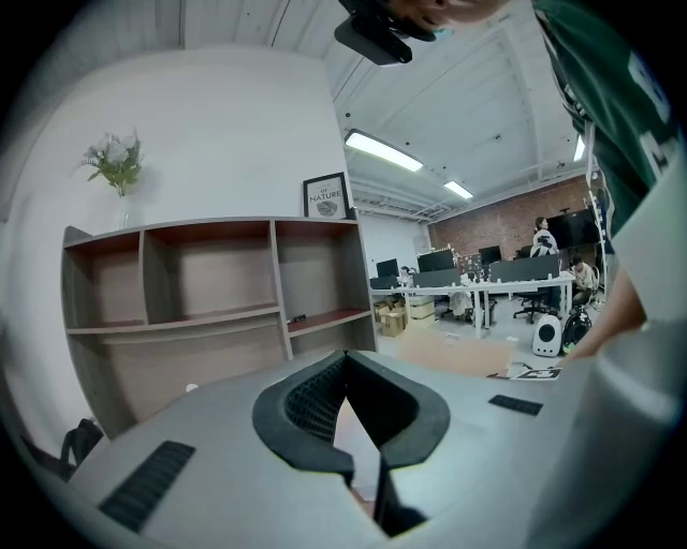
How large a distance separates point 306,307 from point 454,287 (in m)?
2.257

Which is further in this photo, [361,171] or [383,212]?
[383,212]

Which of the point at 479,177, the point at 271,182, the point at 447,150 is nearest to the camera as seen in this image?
the point at 271,182

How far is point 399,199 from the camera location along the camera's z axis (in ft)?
12.254

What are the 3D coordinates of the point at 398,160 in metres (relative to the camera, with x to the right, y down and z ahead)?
(0.669, -1.427, 1.737)

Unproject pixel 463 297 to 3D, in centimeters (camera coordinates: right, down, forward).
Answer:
(215.6, 43.5, 257.7)

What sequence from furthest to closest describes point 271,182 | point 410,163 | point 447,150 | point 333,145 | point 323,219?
point 447,150
point 410,163
point 333,145
point 271,182
point 323,219

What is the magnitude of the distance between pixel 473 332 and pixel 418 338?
2.430 m

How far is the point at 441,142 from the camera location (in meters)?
1.872

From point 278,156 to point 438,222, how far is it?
555.2cm

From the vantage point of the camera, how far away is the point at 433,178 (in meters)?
2.685

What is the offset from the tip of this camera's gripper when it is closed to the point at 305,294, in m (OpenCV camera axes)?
(-0.138, 0.014, 0.407)

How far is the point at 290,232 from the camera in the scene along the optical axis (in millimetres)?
467

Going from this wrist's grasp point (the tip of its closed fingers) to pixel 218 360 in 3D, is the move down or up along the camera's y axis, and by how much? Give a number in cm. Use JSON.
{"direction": "down", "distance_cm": 19.7}

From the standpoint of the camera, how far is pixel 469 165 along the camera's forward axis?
94.20 inches

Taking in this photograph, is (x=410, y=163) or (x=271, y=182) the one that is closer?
(x=271, y=182)

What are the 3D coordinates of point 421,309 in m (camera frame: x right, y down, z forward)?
(1.369, 0.642, 2.733)

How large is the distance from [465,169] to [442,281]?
2496 millimetres

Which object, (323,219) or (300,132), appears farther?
(300,132)

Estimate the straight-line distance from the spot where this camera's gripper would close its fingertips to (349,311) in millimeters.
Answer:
414

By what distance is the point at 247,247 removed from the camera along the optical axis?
436mm

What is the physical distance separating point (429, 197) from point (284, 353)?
179.87 inches

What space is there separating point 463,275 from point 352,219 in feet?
7.557

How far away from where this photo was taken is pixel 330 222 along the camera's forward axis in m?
0.445

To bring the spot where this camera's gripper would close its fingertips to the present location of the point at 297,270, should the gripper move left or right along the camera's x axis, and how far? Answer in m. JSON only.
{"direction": "left", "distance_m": 0.161}

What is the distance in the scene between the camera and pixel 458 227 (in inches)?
169.14

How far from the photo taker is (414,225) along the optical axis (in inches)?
189.81
